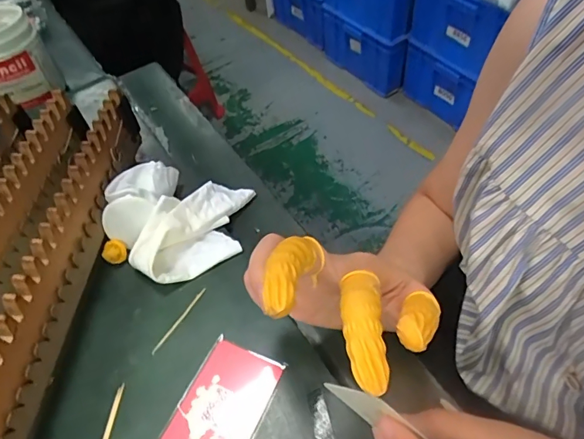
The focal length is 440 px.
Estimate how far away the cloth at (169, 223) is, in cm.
37.8
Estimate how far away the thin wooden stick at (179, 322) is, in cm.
34.2
